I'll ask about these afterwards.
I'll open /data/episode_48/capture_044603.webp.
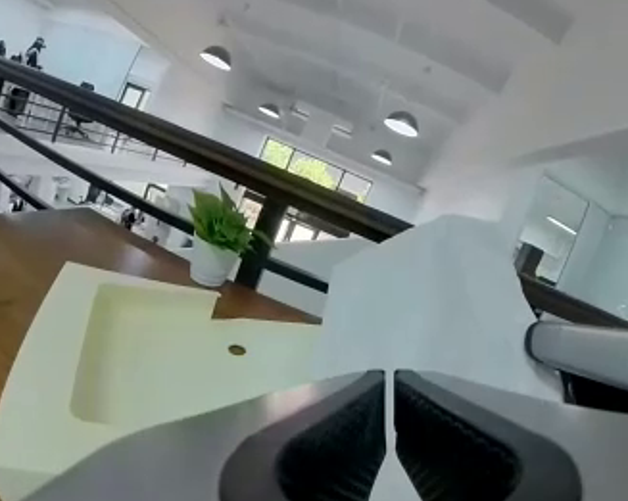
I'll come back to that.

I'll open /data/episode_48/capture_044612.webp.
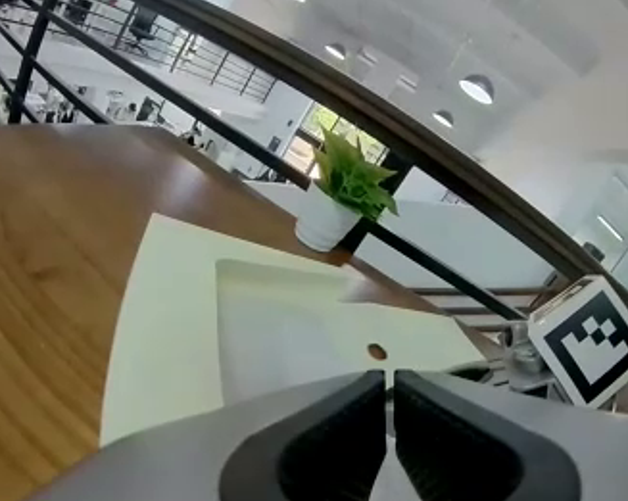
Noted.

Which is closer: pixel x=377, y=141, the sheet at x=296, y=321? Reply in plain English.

The nearer one is the sheet at x=296, y=321.

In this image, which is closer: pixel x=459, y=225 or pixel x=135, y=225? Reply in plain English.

The closer one is pixel x=135, y=225.

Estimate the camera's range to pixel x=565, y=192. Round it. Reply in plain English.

8ft from the camera.

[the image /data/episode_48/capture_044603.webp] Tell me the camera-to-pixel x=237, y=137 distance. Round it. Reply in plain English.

About 20ft.

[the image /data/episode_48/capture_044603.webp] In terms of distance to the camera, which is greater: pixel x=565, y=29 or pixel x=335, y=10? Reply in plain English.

Pixel x=335, y=10 lies farther out.

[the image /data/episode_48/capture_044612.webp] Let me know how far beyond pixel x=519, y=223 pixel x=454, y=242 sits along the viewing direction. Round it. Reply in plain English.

5ft farther.

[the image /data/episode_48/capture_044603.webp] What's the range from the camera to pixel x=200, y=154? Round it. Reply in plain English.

Pixel x=200, y=154 sits about 2ft away.

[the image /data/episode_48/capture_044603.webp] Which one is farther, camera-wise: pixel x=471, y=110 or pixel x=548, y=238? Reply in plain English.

I think pixel x=471, y=110.

